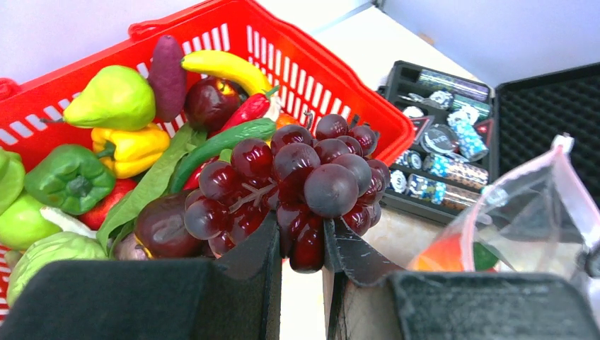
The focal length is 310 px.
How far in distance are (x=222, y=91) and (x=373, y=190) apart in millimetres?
334

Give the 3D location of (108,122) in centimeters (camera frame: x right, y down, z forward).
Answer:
(-21.9, -5.3, 33.8)

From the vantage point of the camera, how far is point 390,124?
0.33m

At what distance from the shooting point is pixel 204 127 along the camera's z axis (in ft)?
1.40

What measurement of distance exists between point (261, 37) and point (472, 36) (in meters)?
0.60

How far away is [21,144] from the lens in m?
0.34

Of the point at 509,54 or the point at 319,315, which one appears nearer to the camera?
the point at 319,315

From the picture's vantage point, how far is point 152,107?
0.35m

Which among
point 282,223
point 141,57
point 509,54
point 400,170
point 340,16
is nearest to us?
point 282,223

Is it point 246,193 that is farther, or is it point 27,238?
point 27,238

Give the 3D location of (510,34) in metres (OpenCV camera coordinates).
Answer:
(0.466, -0.307, 0.685)

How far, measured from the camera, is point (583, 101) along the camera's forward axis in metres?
0.53

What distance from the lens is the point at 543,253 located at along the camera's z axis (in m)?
0.27

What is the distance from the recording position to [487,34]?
72.3cm

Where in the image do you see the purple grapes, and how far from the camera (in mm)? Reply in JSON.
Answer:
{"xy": [297, 176], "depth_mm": 124}

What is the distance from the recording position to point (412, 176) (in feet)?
1.67

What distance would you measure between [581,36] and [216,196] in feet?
2.58

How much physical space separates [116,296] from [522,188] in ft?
1.03
